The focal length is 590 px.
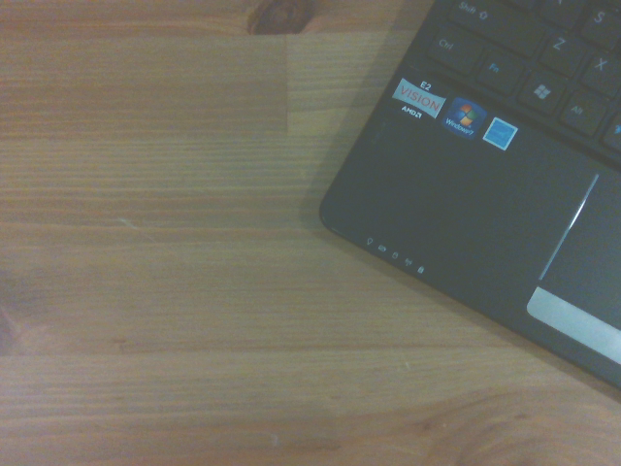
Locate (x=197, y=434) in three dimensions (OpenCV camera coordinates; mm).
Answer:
(-47, 83, 250)

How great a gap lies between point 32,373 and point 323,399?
0.13 m

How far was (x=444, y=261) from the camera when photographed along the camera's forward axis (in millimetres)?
252

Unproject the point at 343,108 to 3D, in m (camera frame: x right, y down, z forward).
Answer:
(0.016, -0.061, 0.273)

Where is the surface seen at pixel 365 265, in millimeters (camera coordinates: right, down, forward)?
(26, 11, 260)

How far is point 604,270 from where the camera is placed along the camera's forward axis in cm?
24.9

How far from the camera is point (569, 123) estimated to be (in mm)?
256

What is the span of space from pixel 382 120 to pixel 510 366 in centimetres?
12.0

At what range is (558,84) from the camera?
25.9 cm

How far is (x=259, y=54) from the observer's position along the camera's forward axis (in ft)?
0.91

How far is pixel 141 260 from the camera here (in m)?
0.26

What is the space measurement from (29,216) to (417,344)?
18.3cm

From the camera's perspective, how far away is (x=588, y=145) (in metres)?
0.26

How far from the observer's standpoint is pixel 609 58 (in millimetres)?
258

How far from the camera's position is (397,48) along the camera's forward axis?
27.7 centimetres

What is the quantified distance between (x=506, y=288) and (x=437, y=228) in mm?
38

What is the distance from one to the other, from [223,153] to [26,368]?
0.419ft

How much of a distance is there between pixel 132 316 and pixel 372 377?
0.11 metres
